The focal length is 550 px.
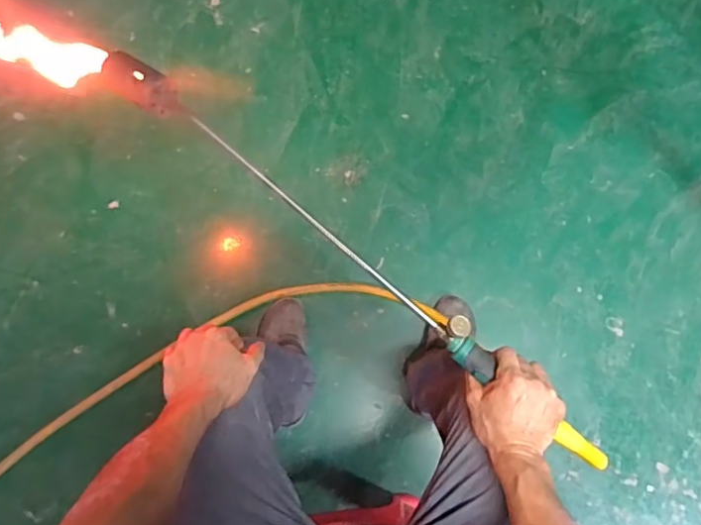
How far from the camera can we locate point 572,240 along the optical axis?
1.173 metres

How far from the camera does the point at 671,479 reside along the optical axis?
1.069 metres

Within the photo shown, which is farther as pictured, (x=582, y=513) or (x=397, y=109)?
(x=397, y=109)

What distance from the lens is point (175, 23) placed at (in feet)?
4.224

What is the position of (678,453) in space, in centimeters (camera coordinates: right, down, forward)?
(63.6, 37.0, 107.1)

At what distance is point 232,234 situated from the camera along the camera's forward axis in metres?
1.164

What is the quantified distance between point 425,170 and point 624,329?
526mm

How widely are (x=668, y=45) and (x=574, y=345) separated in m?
0.737

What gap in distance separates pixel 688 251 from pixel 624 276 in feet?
0.471

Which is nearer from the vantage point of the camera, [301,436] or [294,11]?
[301,436]

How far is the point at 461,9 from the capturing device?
49.72 inches

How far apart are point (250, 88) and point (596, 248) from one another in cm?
83.5

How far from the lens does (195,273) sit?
45.53 inches

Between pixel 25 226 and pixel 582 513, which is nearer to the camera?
pixel 582 513

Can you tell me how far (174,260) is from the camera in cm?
116.8

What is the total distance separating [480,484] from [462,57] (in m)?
0.970

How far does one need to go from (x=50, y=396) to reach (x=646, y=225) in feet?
4.185

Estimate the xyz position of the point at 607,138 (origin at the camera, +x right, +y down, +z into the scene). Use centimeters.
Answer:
(56.7, -27.5, 121.5)

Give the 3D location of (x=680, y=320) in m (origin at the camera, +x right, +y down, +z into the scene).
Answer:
(0.679, 0.119, 1.132)

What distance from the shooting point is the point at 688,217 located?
3.819 feet

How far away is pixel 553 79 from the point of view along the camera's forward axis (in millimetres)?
1243
